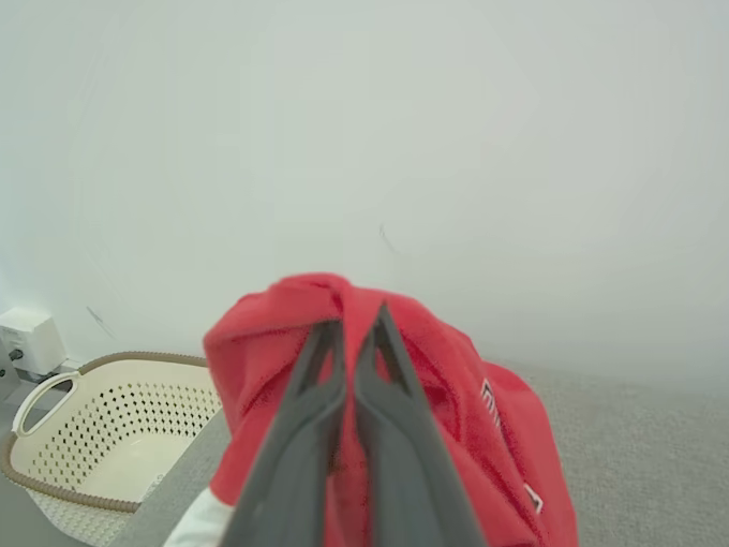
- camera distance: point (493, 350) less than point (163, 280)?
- Yes
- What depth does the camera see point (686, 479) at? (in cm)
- Roughly 26.4 centimetres from the viewpoint.
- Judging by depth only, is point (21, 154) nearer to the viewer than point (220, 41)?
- No
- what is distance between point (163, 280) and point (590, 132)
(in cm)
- They're about 48.2 centimetres apart.
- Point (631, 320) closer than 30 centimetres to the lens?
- No
